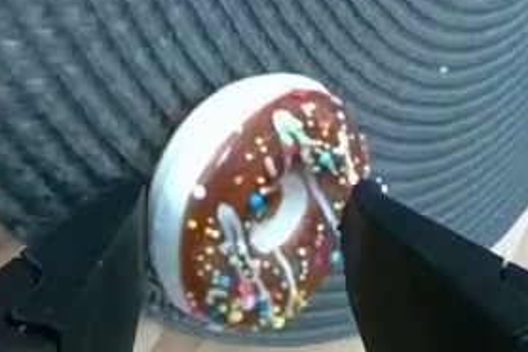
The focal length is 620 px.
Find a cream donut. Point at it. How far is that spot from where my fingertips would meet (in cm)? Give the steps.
Where the fingertips would meet: pixel (255, 215), depth: about 11.0 cm
Cream donut: pixel (266, 158), depth: about 10.7 cm
Ahead = object depth - fingertip depth = 10.7 - 11.0 = -0.3 cm
Right of the fingertips: about 0.2 cm
Down from the fingertips: about -1.0 cm
Total distance = sqrt(ahead^2 + right^2 + down^2) = sqrt((-0.3)^2 + 0.2^2 + (-1.0)^2) = 1.1 cm
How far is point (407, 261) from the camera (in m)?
0.077
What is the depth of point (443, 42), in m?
0.168
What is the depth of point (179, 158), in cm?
10.5
